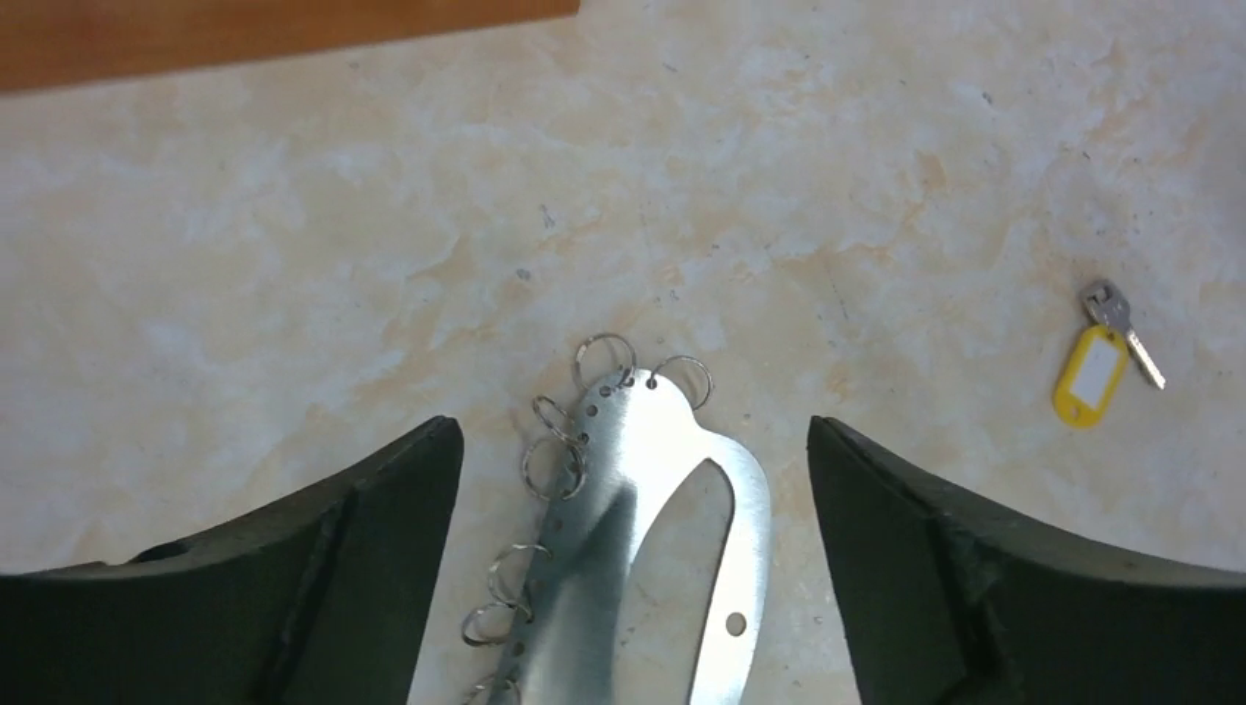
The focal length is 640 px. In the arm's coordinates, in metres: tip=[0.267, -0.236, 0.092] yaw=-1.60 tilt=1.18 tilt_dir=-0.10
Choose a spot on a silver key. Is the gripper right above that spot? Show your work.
Silver key: at (1105, 301)
Spot straight below the gripper: (594, 475)
Error right in the picture ≈ 0.229 m
Error up in the picture ≈ 0.081 m
Picture right, in the arm's axes = (cos(yaw), sin(yaw)) = (cos(-1.60), sin(-1.60)) = (-0.029, -1.000)
Picture up, in the arm's axes = (-sin(yaw), cos(yaw)) = (1.000, -0.029)
Move = error right · picture right + error up · picture up = 0.229 · (-0.029, -1.000) + 0.081 · (1.000, -0.029) = (0.074, -0.231) m
New position = tip + move = (0.267, -0.236) + (0.074, -0.231) = (0.341, -0.467) m
Distance to move = √(0.074² + (-0.231)²) = 0.243 m
Lined up (within 0.02 m)? 0.243 ≥ 0.02, so no
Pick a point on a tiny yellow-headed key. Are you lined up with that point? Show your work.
Tiny yellow-headed key: at (1101, 353)
Spot straight below the gripper: (594, 475)
Error right in the picture ≈ 0.220 m
Error up in the picture ≈ 0.055 m
Picture right, in the arm's axes = (cos(yaw), sin(yaw)) = (cos(-1.60), sin(-1.60)) = (-0.029, -1.000)
Picture up, in the arm's axes = (-sin(yaw), cos(yaw)) = (1.000, -0.029)
Move = error right · picture right + error up · picture up = 0.220 · (-0.029, -1.000) + 0.055 · (1.000, -0.029) = (0.049, -0.222) m
New position = tip + move = (0.267, -0.236) + (0.049, -0.222) = (0.316, -0.458) m
Distance to move = √(0.049² + (-0.222)²) = 0.227 m
Lined up (within 0.02 m)? 0.227 ≥ 0.02, so no
